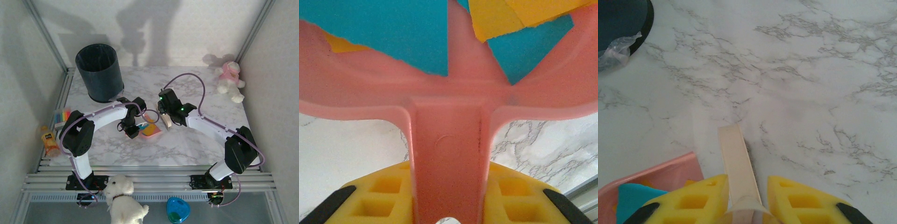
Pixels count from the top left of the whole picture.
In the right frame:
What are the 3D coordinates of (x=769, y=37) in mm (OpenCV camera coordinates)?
(40, -133, 318)

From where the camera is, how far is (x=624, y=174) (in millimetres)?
250

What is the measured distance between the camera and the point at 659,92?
29.4 centimetres

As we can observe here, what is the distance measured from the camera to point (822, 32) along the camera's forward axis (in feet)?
1.030

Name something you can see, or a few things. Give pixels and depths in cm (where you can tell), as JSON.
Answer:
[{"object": "dark round bin", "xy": [619, 21], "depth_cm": 28.6}, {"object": "cream brush", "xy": [736, 158]}]

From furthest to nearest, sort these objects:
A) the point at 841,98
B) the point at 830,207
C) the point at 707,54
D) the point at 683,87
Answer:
the point at 707,54
the point at 683,87
the point at 841,98
the point at 830,207

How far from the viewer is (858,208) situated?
0.218m

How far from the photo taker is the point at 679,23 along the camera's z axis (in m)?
0.344

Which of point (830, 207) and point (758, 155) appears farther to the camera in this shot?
point (758, 155)

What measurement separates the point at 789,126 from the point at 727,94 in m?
0.104

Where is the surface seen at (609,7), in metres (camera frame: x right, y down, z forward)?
(-0.202, -0.155, 0.268)

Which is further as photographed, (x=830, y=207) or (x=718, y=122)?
(x=718, y=122)

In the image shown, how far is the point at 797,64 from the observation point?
0.295m

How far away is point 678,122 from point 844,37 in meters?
0.305

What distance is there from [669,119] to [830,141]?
23.3 centimetres

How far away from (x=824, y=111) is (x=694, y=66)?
0.719 feet

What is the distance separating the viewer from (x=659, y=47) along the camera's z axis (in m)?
0.327

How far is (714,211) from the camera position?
6.1 cm
